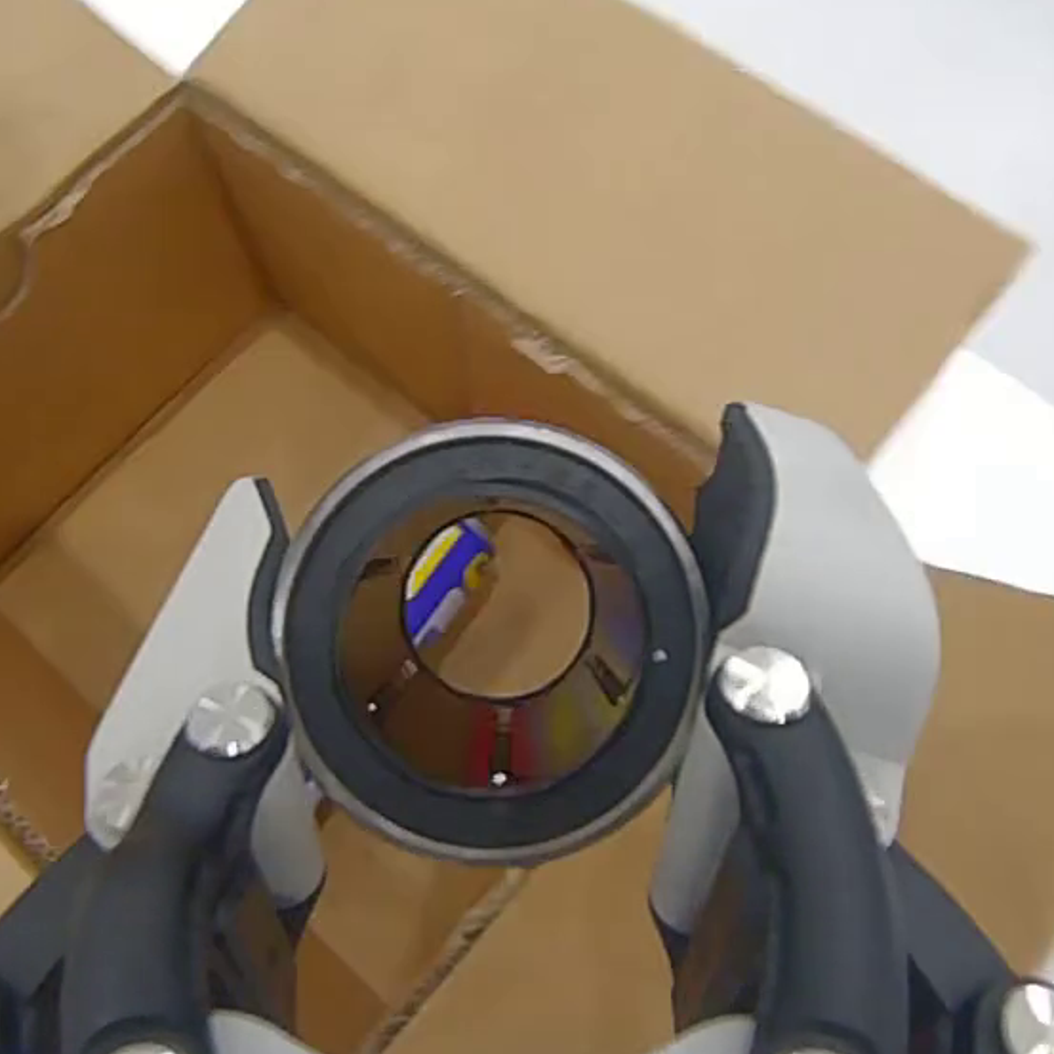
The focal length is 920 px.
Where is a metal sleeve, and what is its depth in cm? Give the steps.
Pixel: (498, 820)
Endpoints: (496, 418), (496, 864)
Apparent size = 864 - 418 = 446 px
Actual size: about 4.9 cm
Depth = focal length * actual size / apparent size = 920 * 4.9 / 446 = 10.1 cm
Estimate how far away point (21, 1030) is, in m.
0.074
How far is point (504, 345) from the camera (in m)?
0.334
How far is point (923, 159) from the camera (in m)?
1.344
